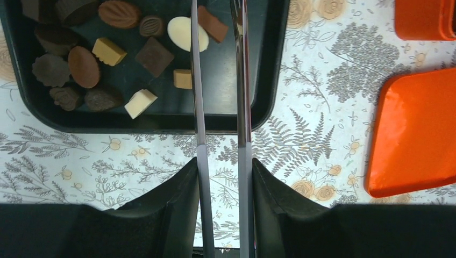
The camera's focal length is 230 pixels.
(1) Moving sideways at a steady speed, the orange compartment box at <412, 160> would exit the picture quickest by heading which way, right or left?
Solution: right
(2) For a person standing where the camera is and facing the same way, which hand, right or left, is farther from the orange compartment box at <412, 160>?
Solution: left
